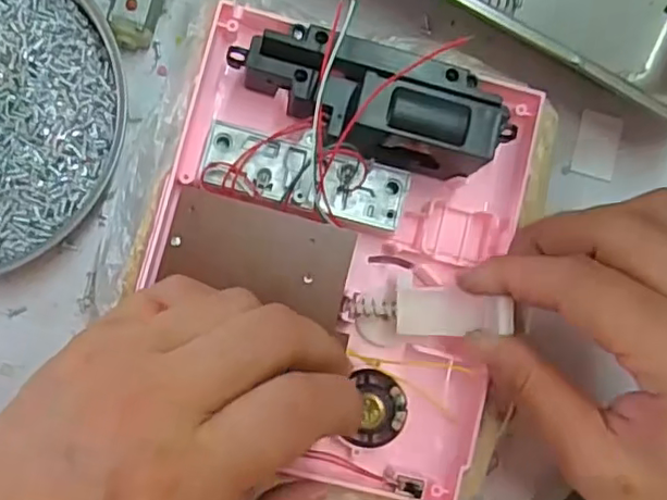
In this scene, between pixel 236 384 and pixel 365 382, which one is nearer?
pixel 236 384

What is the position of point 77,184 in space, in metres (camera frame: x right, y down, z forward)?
(-0.100, -0.026, 0.253)

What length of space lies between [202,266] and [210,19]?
0.304 feet

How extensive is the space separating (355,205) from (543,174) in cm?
7.8

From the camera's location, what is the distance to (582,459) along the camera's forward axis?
8.07 inches

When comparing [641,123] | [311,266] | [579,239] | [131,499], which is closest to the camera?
[131,499]

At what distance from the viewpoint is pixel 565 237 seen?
0.223 meters

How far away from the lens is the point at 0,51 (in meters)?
0.255

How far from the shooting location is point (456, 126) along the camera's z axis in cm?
22.6

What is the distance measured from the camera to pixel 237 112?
255mm

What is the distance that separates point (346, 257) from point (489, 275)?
0.053m

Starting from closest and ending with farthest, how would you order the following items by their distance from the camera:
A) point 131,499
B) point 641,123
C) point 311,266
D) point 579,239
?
point 131,499 < point 579,239 < point 311,266 < point 641,123

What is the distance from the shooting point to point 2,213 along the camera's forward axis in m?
0.251

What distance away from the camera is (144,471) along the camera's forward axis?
17.4 centimetres

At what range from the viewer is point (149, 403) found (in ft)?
0.590

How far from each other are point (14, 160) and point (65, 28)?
0.183ft

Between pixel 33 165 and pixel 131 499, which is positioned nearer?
pixel 131 499

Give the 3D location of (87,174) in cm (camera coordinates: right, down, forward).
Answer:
(-9.6, -2.9, 25.2)

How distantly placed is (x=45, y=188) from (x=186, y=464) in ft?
0.450

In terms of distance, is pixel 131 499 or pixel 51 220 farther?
pixel 51 220

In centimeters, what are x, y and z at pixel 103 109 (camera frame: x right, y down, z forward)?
(-9.0, -5.5, 25.5)

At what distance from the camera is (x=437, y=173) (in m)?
0.250

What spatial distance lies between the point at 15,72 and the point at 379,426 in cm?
19.8
